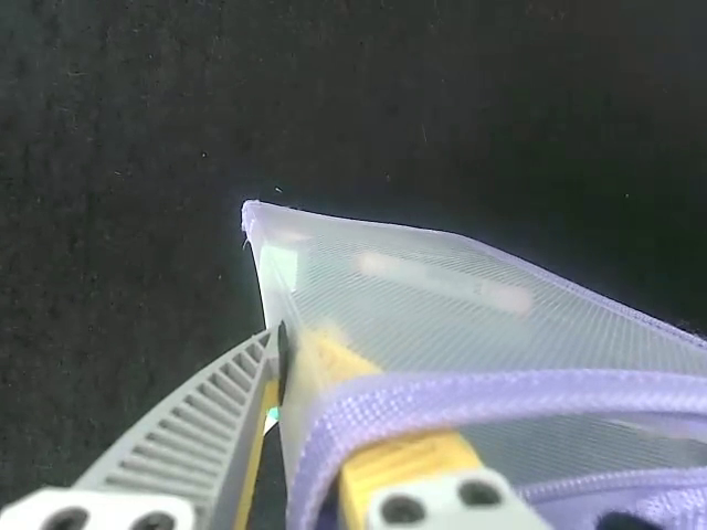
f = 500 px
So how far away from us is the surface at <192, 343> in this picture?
285mm.
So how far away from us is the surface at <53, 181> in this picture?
276mm.
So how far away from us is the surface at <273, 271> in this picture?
204mm.
